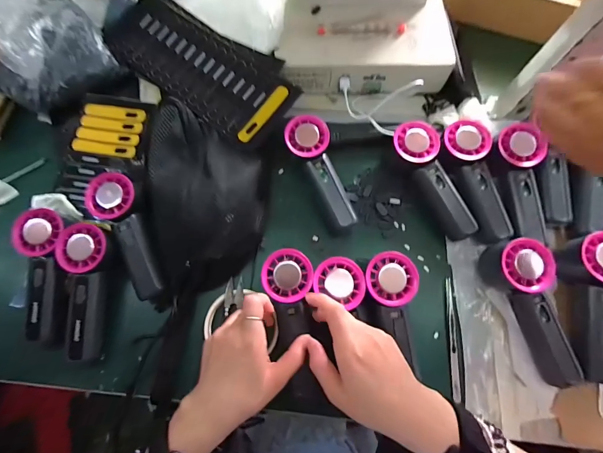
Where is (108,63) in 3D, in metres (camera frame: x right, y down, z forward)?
(-0.286, -0.241, 0.456)

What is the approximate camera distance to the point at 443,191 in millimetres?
422

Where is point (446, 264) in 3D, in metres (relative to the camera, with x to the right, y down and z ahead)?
(0.183, 0.047, 0.433)

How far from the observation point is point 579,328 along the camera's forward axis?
1.298ft

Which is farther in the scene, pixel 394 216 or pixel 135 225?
pixel 394 216

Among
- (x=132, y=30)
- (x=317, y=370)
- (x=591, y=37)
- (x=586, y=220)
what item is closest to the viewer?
(x=317, y=370)

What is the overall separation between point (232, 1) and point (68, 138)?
307 mm

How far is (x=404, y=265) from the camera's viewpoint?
37.8cm

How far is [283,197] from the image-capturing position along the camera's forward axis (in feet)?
1.49

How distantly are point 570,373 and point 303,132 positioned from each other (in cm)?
39.8

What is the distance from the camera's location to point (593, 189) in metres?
0.43

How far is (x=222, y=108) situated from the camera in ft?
1.43

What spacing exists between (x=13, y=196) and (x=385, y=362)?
0.53m

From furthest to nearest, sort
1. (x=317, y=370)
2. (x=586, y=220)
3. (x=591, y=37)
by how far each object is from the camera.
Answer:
(x=586, y=220)
(x=591, y=37)
(x=317, y=370)

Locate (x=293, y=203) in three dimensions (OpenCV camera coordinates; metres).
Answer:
(-0.012, -0.032, 0.455)

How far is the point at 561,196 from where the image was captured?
0.43 m

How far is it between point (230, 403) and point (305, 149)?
0.962 ft

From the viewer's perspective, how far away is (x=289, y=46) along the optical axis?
0.45 metres

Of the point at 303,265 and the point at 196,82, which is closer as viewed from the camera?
the point at 303,265

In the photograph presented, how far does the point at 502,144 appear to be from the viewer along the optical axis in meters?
0.43

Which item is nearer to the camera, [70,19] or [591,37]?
[591,37]

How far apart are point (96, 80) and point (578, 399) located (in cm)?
73.3

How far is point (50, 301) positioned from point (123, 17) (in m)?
0.42
